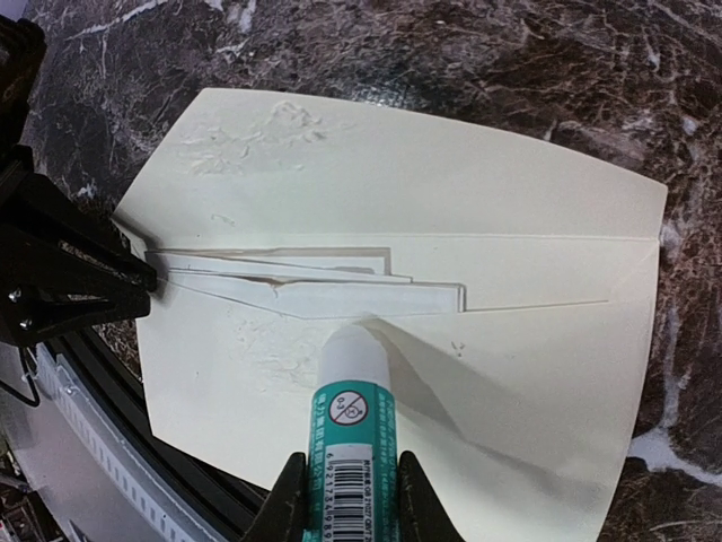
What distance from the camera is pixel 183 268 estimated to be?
158 millimetres

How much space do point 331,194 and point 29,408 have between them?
48.2 cm

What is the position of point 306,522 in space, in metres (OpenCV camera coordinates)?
(-0.009, 0.051, 0.068)

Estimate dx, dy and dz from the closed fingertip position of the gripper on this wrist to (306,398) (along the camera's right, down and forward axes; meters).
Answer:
(-0.016, -0.006, 0.042)

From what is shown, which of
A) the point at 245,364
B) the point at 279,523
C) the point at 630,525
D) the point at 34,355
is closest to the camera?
the point at 279,523

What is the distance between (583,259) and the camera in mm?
90

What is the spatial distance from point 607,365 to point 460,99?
0.086 m

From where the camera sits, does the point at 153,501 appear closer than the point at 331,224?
No

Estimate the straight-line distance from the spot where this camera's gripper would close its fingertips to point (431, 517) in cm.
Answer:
3.4

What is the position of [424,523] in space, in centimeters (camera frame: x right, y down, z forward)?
(1.4, 4.8, 6.2)

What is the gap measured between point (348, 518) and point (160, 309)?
14.2 cm

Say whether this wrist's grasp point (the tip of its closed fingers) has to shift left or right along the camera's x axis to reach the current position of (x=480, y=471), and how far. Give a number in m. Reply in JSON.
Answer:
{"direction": "right", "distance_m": 0.041}

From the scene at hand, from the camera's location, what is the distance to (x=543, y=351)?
97mm

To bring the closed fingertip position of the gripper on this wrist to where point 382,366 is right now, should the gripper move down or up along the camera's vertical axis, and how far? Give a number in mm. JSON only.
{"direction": "up", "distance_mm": 25}

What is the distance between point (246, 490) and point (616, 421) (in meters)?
0.159

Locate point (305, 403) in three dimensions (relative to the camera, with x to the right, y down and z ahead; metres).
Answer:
(-0.017, 0.048, 0.136)

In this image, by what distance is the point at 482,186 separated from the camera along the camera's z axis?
9.9 cm

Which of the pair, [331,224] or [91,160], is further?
[91,160]

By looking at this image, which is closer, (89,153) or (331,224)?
(331,224)

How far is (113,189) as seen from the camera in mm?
184

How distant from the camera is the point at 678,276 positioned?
78 millimetres

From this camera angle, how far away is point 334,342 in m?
0.113

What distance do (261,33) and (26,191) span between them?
0.399 feet

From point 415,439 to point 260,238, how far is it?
88mm

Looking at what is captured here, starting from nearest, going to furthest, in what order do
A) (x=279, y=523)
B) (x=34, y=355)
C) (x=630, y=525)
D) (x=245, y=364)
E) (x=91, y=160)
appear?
(x=279, y=523), (x=630, y=525), (x=245, y=364), (x=91, y=160), (x=34, y=355)

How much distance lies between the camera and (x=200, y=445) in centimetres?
16.9

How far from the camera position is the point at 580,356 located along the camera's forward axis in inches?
3.64
